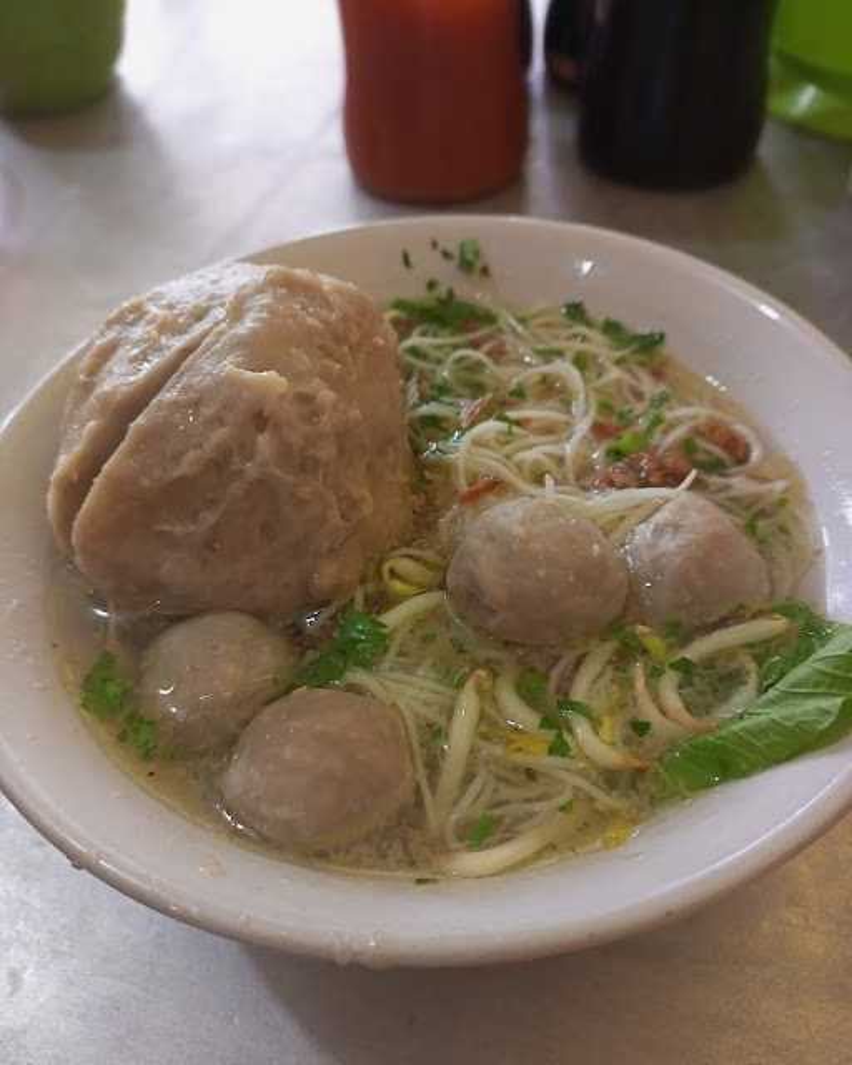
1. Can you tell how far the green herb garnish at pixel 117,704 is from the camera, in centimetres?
about 32.0 centimetres
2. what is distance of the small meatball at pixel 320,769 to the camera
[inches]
about 11.5 inches
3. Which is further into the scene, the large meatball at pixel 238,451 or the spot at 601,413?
the spot at 601,413
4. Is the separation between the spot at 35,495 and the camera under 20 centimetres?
no
